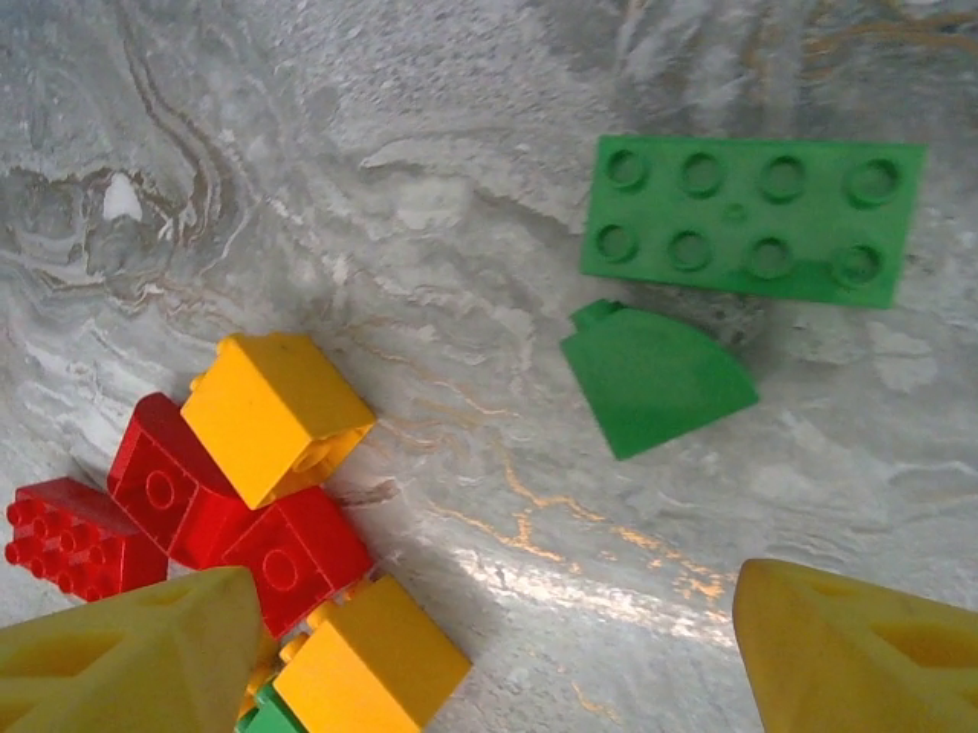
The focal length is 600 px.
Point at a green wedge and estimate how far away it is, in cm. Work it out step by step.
Position in the image: (650, 374)
Opposite edges: (626, 303), (689, 430)
Size in the image = sqrt((689 - 626)^2 + (430 - 303)^2) = 142 px
Physical size: about 2.9 cm
Depth = focal length * physical size / size in the image = 600 * 2.9 / 142 = 12.3 cm
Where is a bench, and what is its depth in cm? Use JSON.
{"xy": [384, 184], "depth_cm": 17.9}
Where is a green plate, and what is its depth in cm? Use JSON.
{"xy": [749, 219], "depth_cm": 12.3}
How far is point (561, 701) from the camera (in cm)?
16.9
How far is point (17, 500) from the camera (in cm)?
23.3
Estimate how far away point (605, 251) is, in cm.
13.6
